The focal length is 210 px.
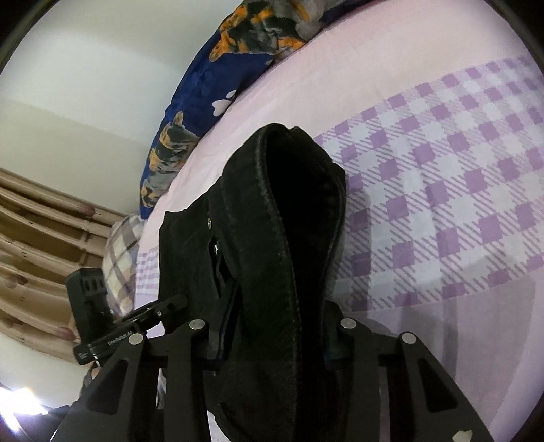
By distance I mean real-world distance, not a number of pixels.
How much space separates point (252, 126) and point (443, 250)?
0.271m

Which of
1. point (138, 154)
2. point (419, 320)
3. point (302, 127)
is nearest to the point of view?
point (419, 320)

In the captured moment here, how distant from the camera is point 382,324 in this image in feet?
0.297

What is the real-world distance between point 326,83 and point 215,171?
0.213 metres

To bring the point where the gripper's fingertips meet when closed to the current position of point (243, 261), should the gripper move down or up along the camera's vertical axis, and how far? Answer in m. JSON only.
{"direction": "up", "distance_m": 0.024}

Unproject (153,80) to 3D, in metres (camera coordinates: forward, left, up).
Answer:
(0.385, 0.315, 0.401)

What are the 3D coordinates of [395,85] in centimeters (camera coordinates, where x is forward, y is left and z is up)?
(11.6, -10.0, 11.7)

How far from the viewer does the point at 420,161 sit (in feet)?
0.312

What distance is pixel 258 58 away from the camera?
269 millimetres

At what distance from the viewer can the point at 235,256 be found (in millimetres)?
90

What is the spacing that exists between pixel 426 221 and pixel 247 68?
1.196 ft

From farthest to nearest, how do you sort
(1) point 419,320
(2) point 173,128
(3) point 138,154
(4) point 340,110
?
(3) point 138,154 > (2) point 173,128 > (4) point 340,110 > (1) point 419,320

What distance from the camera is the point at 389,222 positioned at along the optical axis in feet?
0.342

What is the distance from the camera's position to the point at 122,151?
0.613m

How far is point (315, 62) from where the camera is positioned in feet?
0.669

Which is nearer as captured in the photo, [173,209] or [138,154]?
[173,209]

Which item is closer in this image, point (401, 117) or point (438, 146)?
point (438, 146)

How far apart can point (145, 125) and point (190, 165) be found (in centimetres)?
29.6

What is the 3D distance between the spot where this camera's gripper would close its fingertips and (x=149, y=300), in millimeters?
473

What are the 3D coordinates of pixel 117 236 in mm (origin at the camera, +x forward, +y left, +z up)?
(814, 743, -27)

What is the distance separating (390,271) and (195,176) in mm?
388

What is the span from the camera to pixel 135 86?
1.274ft

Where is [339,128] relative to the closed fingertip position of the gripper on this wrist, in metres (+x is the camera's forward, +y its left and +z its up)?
(0.021, -0.055, 0.121)

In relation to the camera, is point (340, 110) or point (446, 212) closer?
point (446, 212)

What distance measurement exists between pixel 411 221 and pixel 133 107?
71.1cm

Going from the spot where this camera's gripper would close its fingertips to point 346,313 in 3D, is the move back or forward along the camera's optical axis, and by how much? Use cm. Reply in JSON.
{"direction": "back", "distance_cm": 2.1}

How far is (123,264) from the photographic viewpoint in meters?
0.722
